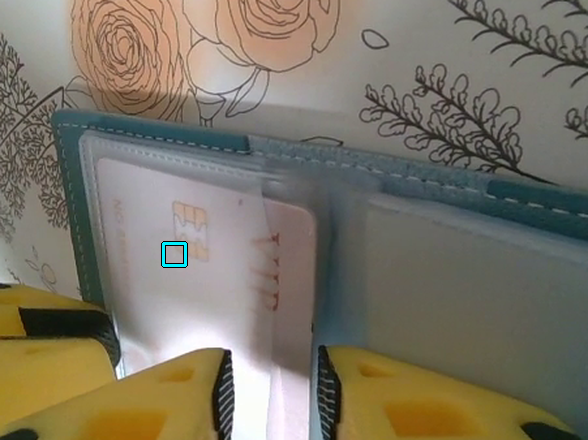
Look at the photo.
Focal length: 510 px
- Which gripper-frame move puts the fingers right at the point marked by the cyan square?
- left 2.1 centimetres, up 1.3 centimetres and forward 1.9 centimetres
